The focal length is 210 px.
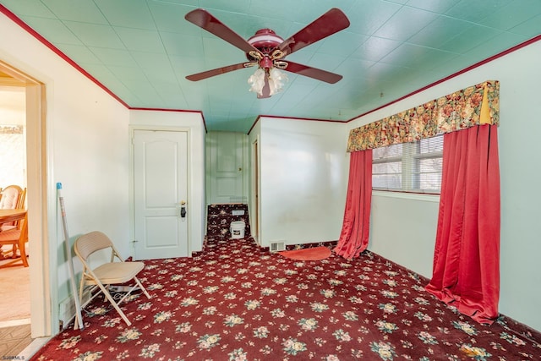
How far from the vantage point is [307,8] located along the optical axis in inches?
53.2

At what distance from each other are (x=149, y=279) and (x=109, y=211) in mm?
1008

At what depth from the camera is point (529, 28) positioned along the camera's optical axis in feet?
5.15

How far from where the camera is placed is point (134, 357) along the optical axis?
1.55 meters

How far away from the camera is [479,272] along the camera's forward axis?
203 centimetres

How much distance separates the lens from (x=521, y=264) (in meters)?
1.83

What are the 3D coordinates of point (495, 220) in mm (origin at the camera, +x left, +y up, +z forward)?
(-2009, -354, 1903)

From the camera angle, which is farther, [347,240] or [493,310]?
[347,240]

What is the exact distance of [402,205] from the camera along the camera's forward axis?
118 inches

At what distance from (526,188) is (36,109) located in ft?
13.5

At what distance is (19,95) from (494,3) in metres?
5.16

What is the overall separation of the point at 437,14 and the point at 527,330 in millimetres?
2563

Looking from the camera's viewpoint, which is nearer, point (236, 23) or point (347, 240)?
point (236, 23)

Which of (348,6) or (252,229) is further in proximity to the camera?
(252,229)

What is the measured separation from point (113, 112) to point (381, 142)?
3.79m

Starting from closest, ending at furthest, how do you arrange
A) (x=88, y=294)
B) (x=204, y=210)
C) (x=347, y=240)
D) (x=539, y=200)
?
1. (x=539, y=200)
2. (x=88, y=294)
3. (x=347, y=240)
4. (x=204, y=210)

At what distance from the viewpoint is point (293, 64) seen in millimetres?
1450

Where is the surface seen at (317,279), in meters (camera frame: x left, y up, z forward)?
(-0.61, -1.28, 2.76)

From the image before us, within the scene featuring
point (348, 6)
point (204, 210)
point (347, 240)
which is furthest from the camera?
point (204, 210)

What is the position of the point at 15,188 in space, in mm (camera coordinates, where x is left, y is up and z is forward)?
(4118, -123, 3449)

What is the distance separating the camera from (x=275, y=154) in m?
3.83

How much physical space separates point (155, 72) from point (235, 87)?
0.85 m

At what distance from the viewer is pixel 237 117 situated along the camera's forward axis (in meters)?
3.92
